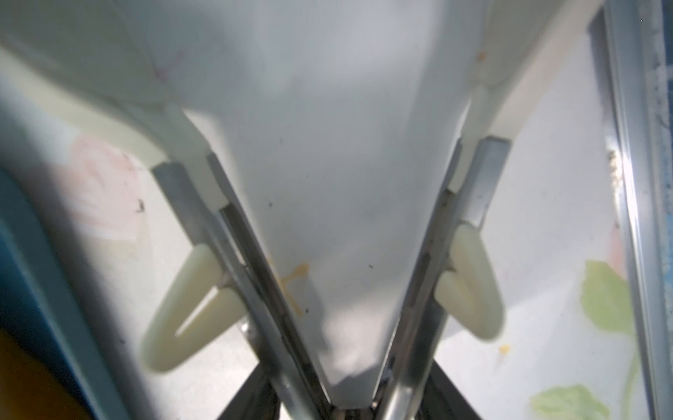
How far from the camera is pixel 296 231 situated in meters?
0.081

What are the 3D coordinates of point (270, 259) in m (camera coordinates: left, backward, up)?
(0.025, -0.084, -0.013)

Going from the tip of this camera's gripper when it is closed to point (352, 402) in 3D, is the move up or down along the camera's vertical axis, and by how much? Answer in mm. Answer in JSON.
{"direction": "down", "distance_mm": 25}

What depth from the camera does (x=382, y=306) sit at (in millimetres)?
91

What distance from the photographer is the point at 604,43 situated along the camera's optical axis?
0.068 meters

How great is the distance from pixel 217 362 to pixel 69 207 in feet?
0.234

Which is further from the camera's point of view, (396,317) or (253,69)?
(396,317)

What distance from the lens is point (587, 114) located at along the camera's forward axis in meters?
0.074

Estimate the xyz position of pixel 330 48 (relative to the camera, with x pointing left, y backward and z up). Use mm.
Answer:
(3, -66, 45)

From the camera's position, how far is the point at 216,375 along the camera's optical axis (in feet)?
0.319

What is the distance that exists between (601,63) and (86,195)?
0.527 feet

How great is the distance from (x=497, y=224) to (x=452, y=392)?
0.173 feet

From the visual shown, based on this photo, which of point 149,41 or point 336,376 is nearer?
point 149,41

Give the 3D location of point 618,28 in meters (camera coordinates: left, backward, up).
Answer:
(-0.078, -0.067, 0.051)

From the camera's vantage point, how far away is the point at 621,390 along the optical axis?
10.9 centimetres

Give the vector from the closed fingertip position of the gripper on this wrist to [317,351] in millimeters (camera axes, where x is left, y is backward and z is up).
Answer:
(9, -2, 1)

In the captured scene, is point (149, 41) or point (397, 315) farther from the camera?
point (397, 315)

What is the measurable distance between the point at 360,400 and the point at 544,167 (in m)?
0.111

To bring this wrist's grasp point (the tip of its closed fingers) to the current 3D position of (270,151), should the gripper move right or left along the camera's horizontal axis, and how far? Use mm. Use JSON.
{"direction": "left", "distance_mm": 21}

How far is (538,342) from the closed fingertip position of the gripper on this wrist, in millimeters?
83

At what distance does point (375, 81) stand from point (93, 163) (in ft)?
0.289

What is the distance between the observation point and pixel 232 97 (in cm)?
6.9

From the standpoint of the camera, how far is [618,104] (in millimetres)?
73

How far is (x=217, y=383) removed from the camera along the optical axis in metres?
0.099
